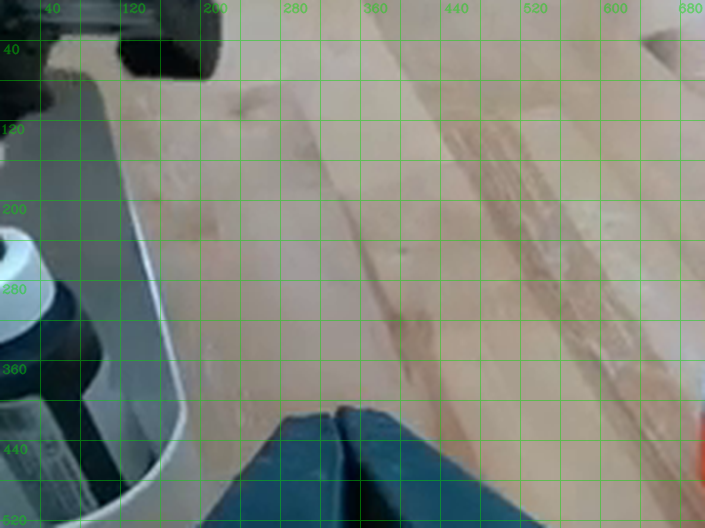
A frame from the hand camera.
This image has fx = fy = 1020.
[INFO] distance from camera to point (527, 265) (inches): 13.7
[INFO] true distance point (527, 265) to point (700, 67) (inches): 5.3
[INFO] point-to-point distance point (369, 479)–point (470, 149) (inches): 12.9
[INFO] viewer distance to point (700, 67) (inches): 16.6
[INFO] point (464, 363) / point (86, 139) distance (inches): 5.8
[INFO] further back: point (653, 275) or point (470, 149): point (470, 149)
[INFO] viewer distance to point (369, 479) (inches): 3.5
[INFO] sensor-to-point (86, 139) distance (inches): 13.5
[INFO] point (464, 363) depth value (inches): 12.6
